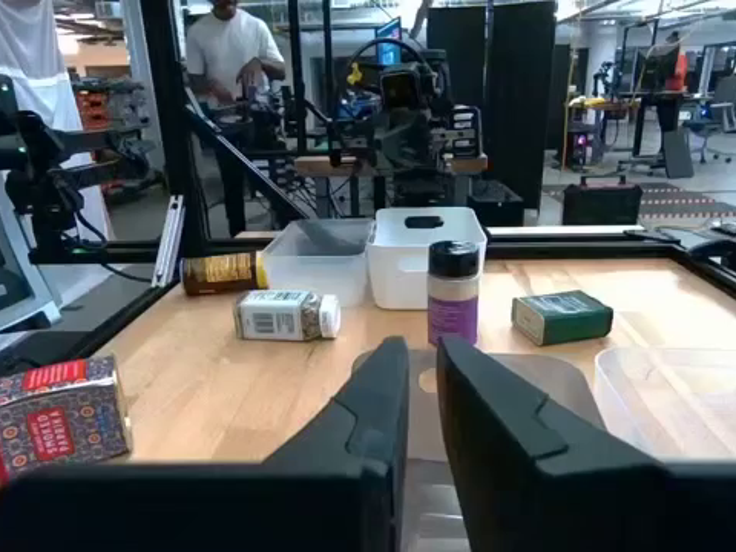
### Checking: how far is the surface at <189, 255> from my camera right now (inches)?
Around 30.3 inches.

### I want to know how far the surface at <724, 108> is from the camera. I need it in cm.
Around 439.4 centimeters.

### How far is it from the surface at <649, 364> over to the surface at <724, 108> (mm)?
Around 5156 millimeters.

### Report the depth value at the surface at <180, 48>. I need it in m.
Around 0.715 meters.

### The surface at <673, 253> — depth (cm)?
Around 70.6 centimeters.

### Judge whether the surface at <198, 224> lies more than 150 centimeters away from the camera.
No.

